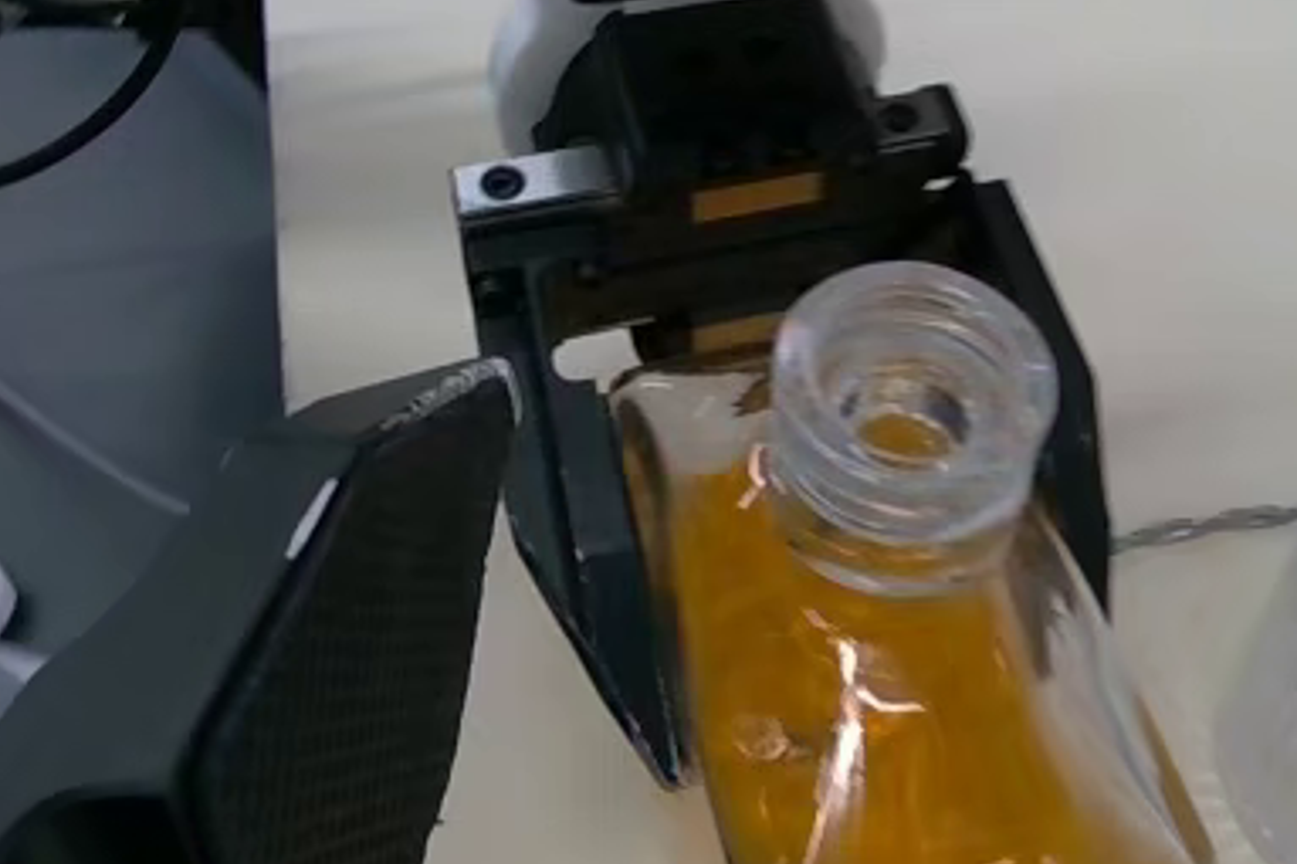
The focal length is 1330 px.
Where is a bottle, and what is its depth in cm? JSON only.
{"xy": [949, 845], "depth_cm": 13.9}
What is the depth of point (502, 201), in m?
0.18
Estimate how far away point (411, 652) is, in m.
0.08
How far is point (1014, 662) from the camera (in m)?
0.15
